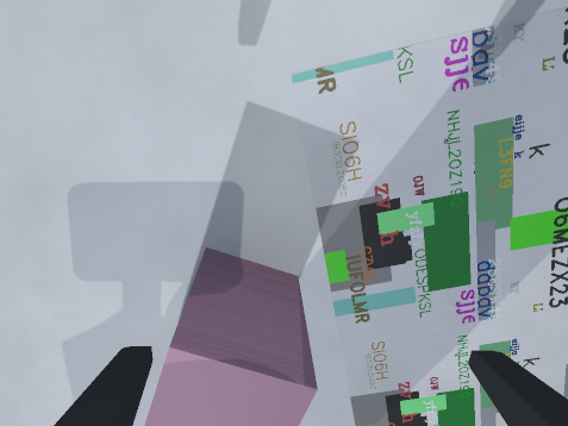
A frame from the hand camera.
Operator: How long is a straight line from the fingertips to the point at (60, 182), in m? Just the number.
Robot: 0.131
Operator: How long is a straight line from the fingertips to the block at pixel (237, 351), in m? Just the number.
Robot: 0.030
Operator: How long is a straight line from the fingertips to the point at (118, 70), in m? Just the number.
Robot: 0.126
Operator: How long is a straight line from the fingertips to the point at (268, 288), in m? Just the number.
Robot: 0.062
